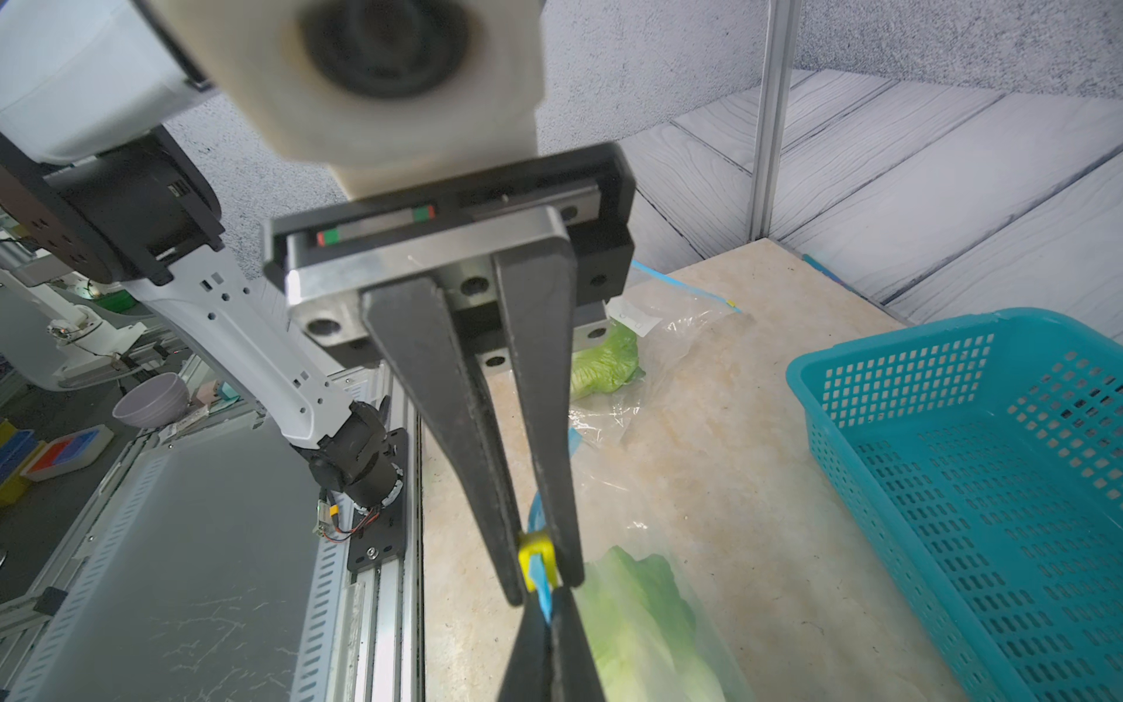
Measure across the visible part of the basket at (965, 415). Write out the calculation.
Physical size: about 28.4 cm
Opposite edges: (955, 319), (955, 672)
Size in pixels = 672 - 319 = 353 px
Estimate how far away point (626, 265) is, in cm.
10.8
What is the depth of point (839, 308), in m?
0.565
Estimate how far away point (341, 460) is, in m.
0.428
